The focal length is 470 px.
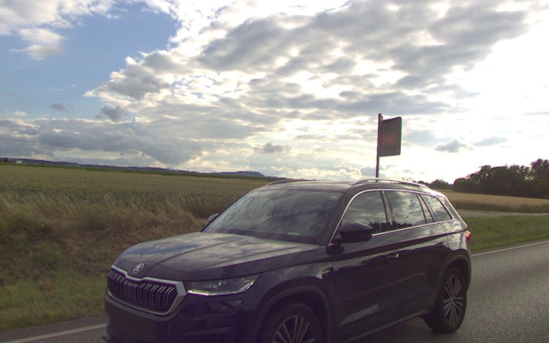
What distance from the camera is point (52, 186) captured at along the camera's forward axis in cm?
1677

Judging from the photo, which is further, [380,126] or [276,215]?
[380,126]

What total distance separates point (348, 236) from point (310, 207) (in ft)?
4.78

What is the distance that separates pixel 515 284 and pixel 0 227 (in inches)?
376

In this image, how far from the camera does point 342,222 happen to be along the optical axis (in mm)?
4233

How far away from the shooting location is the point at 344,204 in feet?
14.1

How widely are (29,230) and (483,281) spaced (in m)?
8.72

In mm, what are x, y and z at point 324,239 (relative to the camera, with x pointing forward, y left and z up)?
(3970, -405, -547)

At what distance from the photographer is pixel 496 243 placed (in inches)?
623

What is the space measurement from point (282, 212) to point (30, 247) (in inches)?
238

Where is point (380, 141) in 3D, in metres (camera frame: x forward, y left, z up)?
(13.72, -2.92, 0.79)

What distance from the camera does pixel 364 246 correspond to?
409cm

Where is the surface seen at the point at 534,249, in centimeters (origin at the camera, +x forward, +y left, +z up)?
(1442, -731, -217)

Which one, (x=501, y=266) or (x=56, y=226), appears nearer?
(x=56, y=226)

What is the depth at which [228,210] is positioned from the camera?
5110 millimetres

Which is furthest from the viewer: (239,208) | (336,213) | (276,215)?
(276,215)

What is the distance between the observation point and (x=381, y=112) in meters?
13.7

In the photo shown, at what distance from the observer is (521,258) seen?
40.5ft

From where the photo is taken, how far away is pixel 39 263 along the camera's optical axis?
849 centimetres

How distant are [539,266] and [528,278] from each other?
199 centimetres

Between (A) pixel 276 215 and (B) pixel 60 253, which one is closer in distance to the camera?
(A) pixel 276 215

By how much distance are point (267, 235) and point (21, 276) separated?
612 cm

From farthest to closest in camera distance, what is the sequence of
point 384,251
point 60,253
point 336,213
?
point 60,253, point 384,251, point 336,213
